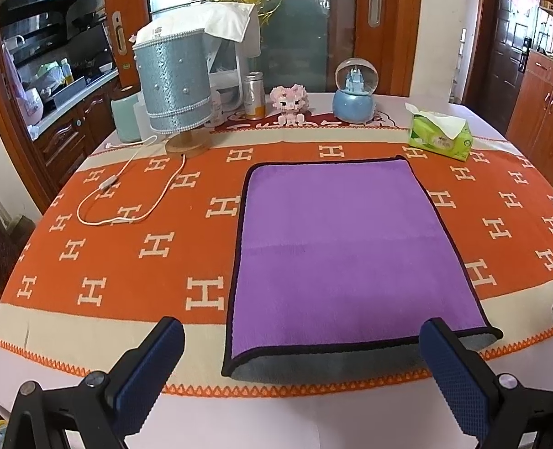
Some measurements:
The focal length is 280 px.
Can you see whether the green tissue pack seen at <440, 134> or the snow globe seen at <355, 89> is farther from the camera?
snow globe
What's the depth of the silver-blue lamp seen at <175, 86> in this frame in cm?
42.3
Find the distance between the green tissue pack seen at <440, 134> and the purple towel seen at <346, 246>. [cm]
33.7
Could you check if the purple towel seen at <346, 246> is closer to the camera than 80 cm? True or false?
True
Find the distance between the orange H-patterned tablecloth seen at <127, 246> and the can seen at <254, 96>. [cm]
43.5
For this photo, is the pink toy seen at <289, 102> or the point at <508, 224> closer to the camera?
point at <508, 224>
For this image, determine the depth of the can seen at <254, 96>. [cm]
60.6
